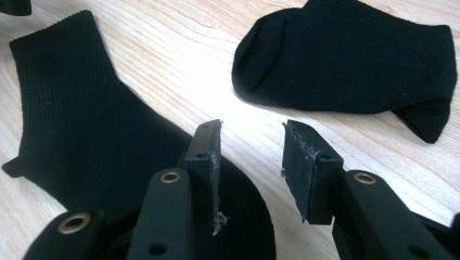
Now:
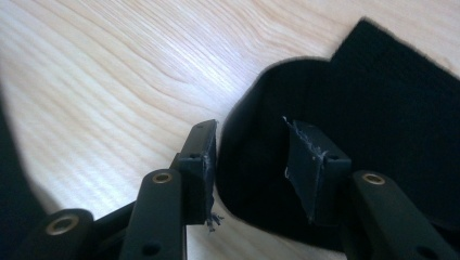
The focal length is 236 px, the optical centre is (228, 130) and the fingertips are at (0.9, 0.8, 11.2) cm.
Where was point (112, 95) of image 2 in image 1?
[168, 37]
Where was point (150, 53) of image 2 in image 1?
[192, 15]
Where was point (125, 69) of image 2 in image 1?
[176, 24]
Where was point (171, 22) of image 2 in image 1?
out of view
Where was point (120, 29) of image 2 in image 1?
[173, 3]
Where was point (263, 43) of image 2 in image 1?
[264, 5]
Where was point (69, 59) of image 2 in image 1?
[142, 20]
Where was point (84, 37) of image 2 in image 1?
[151, 9]
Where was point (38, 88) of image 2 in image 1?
[124, 36]
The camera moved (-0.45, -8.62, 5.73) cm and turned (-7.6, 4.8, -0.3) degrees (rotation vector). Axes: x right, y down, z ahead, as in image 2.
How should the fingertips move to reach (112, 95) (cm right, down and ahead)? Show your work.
In image 1: (168, 37)
Lens distortion: small
With the camera's turn undone = (168, 37) rotated by (7.6, -4.8, 0.3) degrees = (142, -5)
Shift in y = -5 − 95 = -100 px
Pixels from centre = -5 − 130 = -135 px
Depth = (focal length × move down − pixels from centre × move ahead) / shift = (236 × (-8.62) − (-135) × 5.73) / (-100) = (-2034.32 − (-773.55)) / (-100) = -1260.77 / (-100) = 12.6 cm
Right of the camera = (x − centre x) × depth / focal length = (112 − 228) × 12.6 / 236 = -6.2 cm
Down from the camera = (y − centre y) × depth / focal length = (95 − 130) × 12.6 / 236 = -1.9 cm
Offset = (right, down, depth) − fingertips = (-6.2, -1.9, 12.6) − (0.9, 0.8, 11.2) = (-7.1, -2.7, 1.4) cm
Is that point where the fingertips would close? no
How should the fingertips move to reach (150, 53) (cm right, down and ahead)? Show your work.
In image 1: (192, 15)
Lens distortion: small
With the camera's turn undone = (192, 15) rotated by (7.6, -4.8, 0.3) degrees = (168, -29)
Shift in y = -29 − 53 = -82 px
Pixels from centre = -29 − 130 = -159 px
Depth = (focal length × move down − pixels from centre × move ahead) / shift = (236 × (-8.62) − (-159) × 5.73) / (-82) = (-2034.32 − (-911.07)) / (-82) = -1123.25 / (-82) = 13.7 cm
Right of the camera = (x − centre x) × depth / focal length = (150 − 228) × 13.7 / 236 = -4.5 cm
Down from the camera = (y − centre y) × depth / focal length = (53 − 130) × 13.7 / 236 = -4.5 cm
Offset = (right, down, depth) − fingertips = (-4.5, -4.5, 13.7) − (0.9, 0.8, 11.2) = (-5.4, -5.3, 2.5) cm
Is that point where the fingertips would close? no
